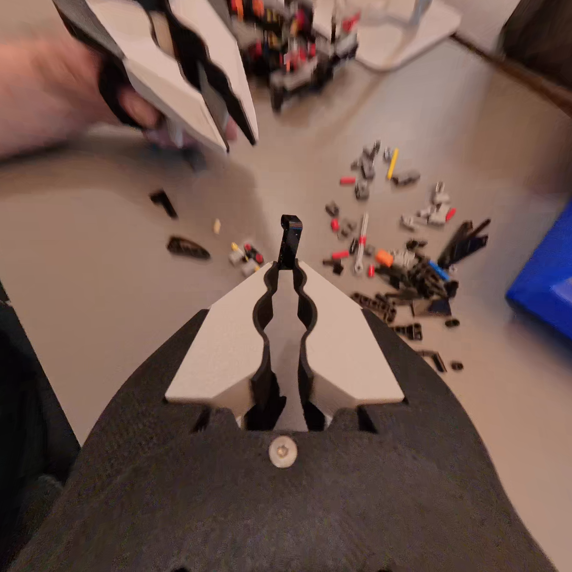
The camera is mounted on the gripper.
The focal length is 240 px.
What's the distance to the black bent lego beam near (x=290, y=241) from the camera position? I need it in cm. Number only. 13.3
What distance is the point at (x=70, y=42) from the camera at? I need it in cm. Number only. 16.0
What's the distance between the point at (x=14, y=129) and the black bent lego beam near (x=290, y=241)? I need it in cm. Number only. 29.3
